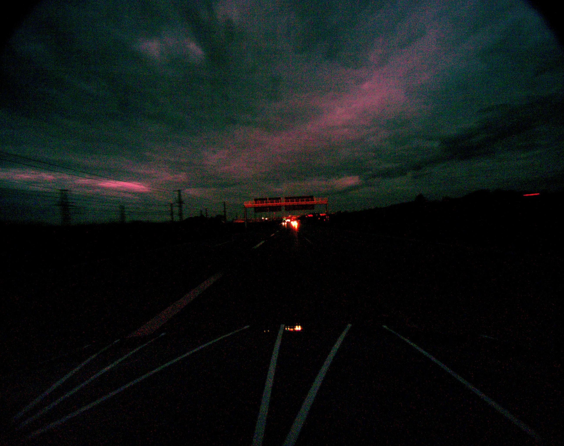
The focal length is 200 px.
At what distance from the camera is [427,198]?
57.8 meters

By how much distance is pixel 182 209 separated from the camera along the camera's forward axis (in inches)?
2276

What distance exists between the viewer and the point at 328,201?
193ft

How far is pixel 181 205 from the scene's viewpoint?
57.3 m

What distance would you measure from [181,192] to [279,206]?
95.7ft

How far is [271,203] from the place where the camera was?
5922 cm

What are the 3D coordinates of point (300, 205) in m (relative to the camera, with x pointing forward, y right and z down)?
(59.22, 5.26, -5.95)

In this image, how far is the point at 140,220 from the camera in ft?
69.4

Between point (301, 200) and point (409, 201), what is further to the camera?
point (409, 201)

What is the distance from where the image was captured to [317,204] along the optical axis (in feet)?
196

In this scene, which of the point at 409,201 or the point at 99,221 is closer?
the point at 99,221

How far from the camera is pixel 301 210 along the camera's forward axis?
60499mm

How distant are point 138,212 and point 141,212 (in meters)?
0.93

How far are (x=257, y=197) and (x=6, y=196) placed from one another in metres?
45.0

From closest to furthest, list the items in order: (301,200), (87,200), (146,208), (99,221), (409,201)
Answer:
(99,221) → (87,200) → (146,208) → (301,200) → (409,201)

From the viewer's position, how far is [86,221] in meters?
17.6

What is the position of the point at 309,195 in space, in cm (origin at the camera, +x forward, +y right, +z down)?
(6026, 808, -889)

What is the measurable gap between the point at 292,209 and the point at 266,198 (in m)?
8.72

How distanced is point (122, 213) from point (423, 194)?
95701mm

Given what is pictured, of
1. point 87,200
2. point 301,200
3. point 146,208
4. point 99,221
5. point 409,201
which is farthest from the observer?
point 409,201

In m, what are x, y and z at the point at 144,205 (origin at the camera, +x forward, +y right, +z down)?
(42.38, -29.68, -4.27)

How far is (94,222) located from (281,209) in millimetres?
43984

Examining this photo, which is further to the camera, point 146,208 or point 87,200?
point 146,208
